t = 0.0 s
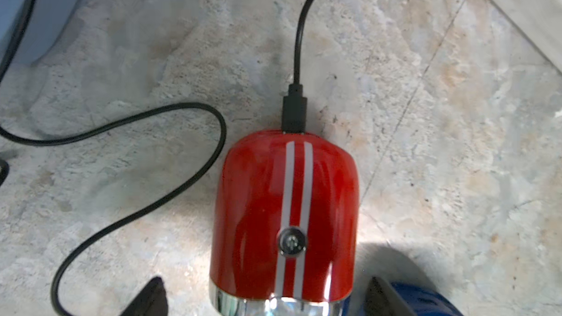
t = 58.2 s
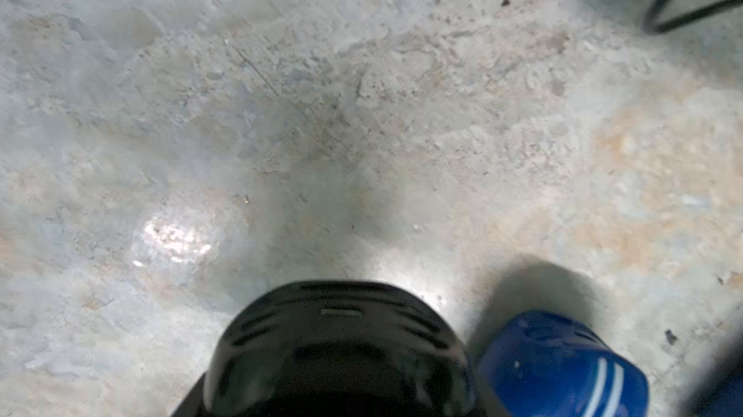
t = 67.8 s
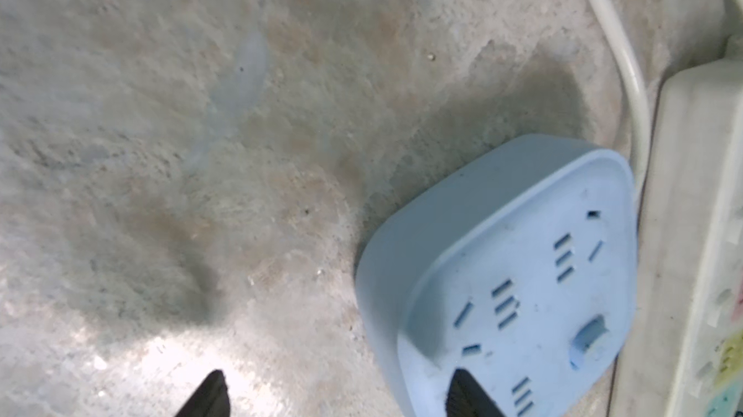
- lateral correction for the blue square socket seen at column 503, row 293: right
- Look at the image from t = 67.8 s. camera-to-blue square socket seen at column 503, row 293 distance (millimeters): 105
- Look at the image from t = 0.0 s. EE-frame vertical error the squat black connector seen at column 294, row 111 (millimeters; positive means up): +35
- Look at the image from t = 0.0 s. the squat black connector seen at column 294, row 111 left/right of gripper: right
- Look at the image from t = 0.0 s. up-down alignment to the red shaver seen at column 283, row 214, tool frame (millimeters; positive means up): +15
